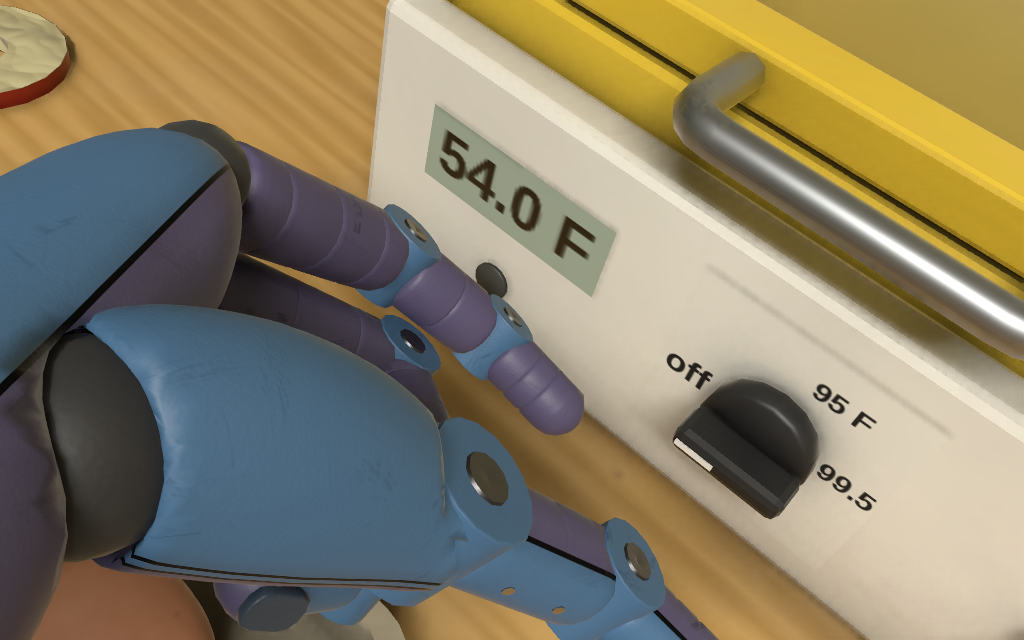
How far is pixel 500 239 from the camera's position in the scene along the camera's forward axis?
31.4 centimetres

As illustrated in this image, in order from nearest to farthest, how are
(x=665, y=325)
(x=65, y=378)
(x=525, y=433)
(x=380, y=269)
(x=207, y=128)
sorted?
1. (x=65, y=378)
2. (x=207, y=128)
3. (x=380, y=269)
4. (x=665, y=325)
5. (x=525, y=433)

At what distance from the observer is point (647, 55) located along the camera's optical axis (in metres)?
0.263

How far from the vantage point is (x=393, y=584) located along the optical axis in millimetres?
115

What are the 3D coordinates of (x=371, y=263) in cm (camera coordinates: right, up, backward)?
(-2.7, 1.1, -16.7)

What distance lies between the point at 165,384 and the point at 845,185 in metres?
0.205

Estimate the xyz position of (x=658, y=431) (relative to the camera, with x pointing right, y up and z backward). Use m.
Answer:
(0.051, -0.039, -0.308)

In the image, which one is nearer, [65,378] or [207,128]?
[65,378]

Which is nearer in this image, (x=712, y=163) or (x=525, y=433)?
(x=712, y=163)

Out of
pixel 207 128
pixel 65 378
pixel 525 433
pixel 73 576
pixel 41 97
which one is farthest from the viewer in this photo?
pixel 41 97

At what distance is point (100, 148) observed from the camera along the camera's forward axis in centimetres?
10.9

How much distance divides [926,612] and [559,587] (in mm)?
184

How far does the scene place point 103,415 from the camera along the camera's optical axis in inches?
3.17

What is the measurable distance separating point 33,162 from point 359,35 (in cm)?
39.2

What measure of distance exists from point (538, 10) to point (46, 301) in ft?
0.736

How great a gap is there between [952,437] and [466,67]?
0.181 meters

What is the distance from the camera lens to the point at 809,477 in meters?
0.272

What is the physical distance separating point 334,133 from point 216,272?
0.316m

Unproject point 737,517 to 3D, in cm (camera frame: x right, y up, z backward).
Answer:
(7.8, -6.8, -30.3)

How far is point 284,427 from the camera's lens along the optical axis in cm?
9.1

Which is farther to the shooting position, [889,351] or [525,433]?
[525,433]

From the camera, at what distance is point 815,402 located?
0.256 m

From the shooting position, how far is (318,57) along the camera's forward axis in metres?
0.452
